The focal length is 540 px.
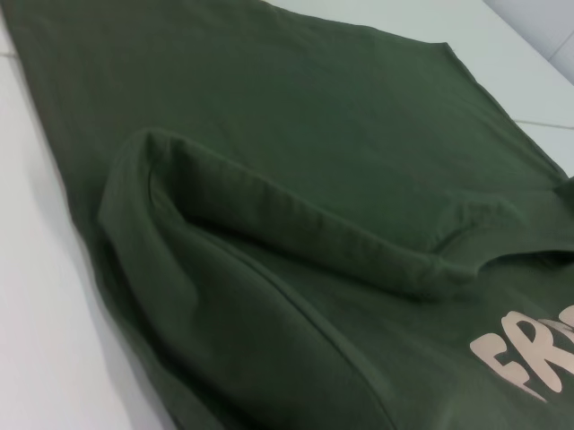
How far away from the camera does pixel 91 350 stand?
206mm

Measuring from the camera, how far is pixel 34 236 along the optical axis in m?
0.228

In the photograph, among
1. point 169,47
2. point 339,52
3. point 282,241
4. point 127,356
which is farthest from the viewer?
point 339,52

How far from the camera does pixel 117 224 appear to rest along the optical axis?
237 mm

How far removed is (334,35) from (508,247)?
26.1cm

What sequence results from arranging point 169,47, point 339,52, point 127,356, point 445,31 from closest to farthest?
point 127,356, point 169,47, point 339,52, point 445,31

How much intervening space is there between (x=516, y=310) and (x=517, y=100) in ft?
1.323

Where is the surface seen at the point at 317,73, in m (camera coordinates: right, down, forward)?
(0.031, -0.121, 0.453)

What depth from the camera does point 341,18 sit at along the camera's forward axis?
57.4 centimetres

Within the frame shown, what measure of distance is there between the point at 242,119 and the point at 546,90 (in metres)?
0.581

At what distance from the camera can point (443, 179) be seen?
0.429 m

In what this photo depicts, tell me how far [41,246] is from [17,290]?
2.4cm

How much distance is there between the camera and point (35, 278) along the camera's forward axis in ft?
0.707

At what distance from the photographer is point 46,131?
0.268 m

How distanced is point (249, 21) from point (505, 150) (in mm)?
273

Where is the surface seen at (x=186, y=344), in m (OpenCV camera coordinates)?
(-0.038, 0.050, 0.218)

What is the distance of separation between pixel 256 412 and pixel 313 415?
0.023m

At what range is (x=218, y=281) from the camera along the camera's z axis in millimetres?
230

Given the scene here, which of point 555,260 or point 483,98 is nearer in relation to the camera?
point 555,260

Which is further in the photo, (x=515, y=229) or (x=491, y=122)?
(x=491, y=122)

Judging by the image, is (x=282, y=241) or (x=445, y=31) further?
(x=445, y=31)

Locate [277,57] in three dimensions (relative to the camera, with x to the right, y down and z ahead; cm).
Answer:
(-0.3, -12.8, 43.7)

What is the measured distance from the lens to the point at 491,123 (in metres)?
0.564
